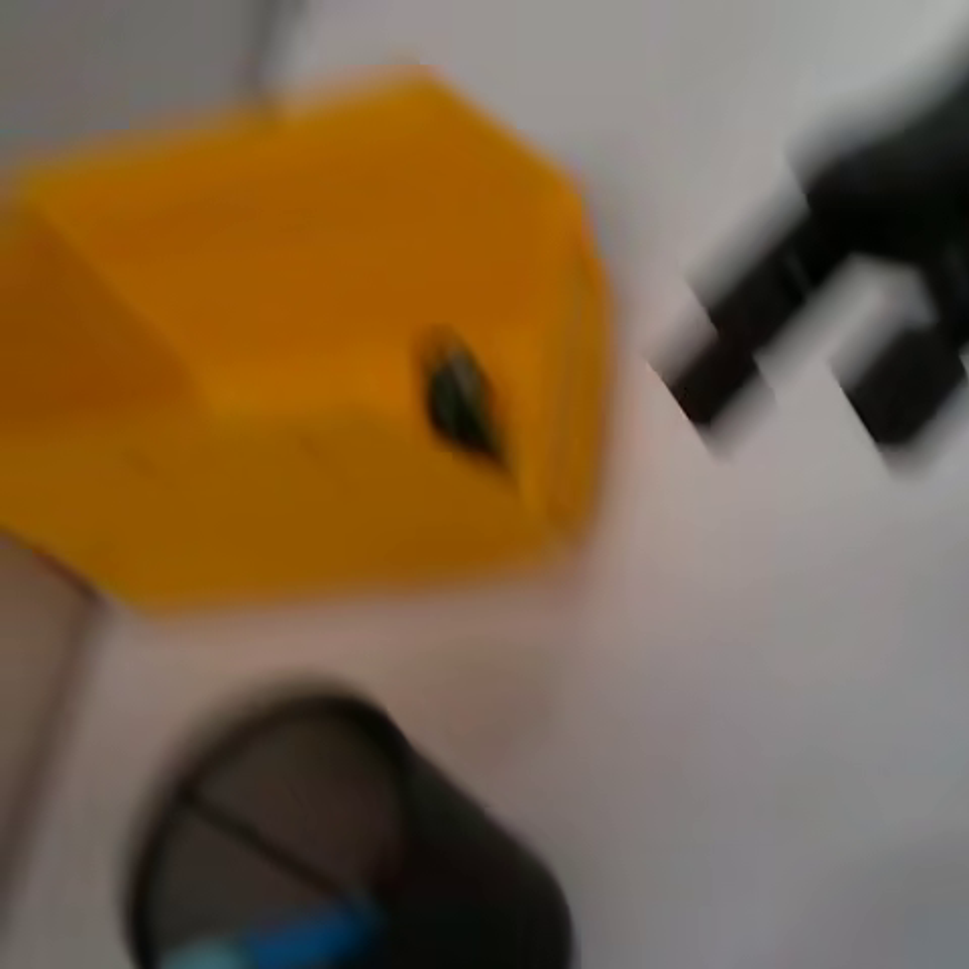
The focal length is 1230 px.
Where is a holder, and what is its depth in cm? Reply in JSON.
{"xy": [346, 850], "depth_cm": 37.1}
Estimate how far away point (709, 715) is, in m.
0.401
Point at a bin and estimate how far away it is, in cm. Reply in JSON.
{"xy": [265, 424], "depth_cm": 36.2}
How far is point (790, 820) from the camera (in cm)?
37.3
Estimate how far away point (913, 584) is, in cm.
40.1
